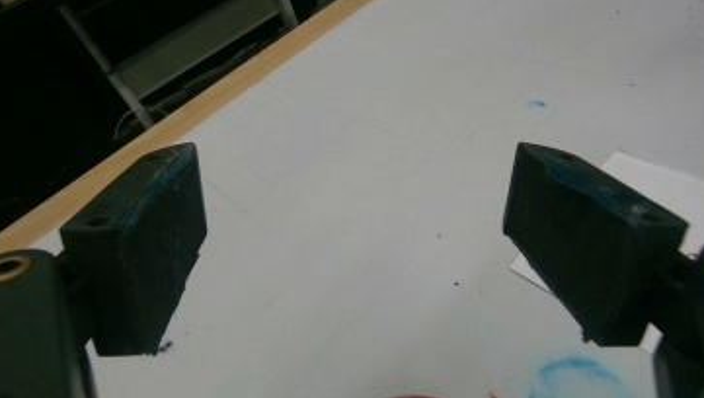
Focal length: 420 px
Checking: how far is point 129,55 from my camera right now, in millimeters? 1554 mm
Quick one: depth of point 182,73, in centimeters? 169 cm
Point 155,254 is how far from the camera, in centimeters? 8 cm
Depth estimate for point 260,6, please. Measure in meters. 1.77 m
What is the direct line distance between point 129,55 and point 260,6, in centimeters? 57 cm
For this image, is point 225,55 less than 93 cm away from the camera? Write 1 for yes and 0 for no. 0
